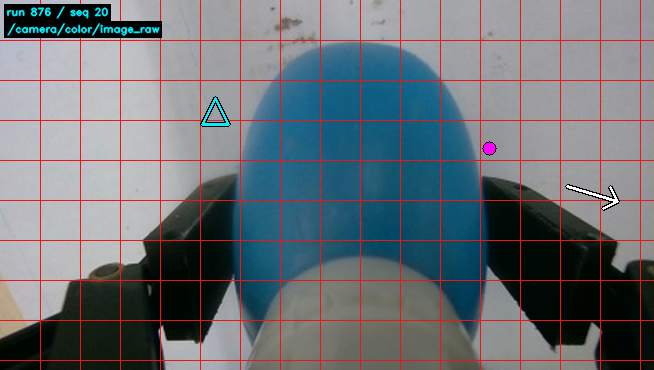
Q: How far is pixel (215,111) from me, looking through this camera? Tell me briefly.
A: Pixel (215,111) is at a depth of 21.8 cm.
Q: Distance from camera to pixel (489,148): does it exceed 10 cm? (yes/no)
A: Yes
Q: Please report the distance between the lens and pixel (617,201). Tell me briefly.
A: The range from the camera to pixel (617,201) is 22.1 cm.
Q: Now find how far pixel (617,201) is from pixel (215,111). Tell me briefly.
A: Straight-line distance, pixel (215,111) to pixel (617,201): 27.3 cm.
